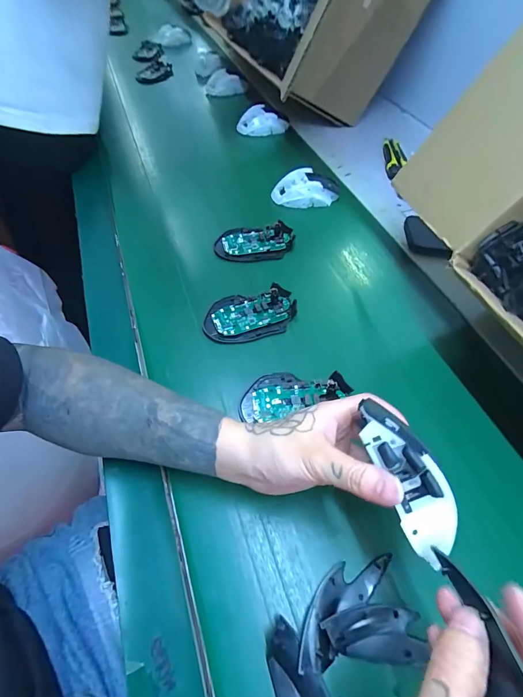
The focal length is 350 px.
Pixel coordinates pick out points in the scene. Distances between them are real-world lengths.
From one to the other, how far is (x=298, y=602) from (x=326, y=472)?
4.88 inches

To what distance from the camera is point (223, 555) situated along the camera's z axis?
0.962ft

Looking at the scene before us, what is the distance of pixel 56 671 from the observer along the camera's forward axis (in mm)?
318

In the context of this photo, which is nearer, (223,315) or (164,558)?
(164,558)

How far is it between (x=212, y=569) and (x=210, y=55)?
1.12 meters

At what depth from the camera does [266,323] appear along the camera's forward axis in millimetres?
430

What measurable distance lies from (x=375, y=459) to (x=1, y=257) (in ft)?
1.90

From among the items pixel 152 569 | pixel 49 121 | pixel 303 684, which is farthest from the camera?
pixel 49 121

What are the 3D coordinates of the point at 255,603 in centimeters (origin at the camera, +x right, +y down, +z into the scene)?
(-0.5, 20.1, 27.6)

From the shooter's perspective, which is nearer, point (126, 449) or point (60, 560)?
point (126, 449)

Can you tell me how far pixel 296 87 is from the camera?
1.737 feet

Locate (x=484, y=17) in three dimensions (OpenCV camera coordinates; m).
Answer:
(0.456, -0.678, 0.716)

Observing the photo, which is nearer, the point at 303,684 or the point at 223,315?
the point at 303,684

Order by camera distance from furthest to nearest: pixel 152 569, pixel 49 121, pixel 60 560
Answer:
pixel 49 121 → pixel 60 560 → pixel 152 569

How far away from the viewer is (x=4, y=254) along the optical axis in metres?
0.52

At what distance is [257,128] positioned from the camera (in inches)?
28.66

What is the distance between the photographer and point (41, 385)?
0.974 feet

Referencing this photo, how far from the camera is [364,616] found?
0.26 meters

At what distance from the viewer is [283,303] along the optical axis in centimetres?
44.8

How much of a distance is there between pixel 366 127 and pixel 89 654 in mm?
1021

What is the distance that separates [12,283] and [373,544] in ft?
1.88

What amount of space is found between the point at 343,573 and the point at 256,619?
0.08 metres

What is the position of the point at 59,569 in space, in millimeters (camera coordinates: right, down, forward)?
(-225, 247, 389)
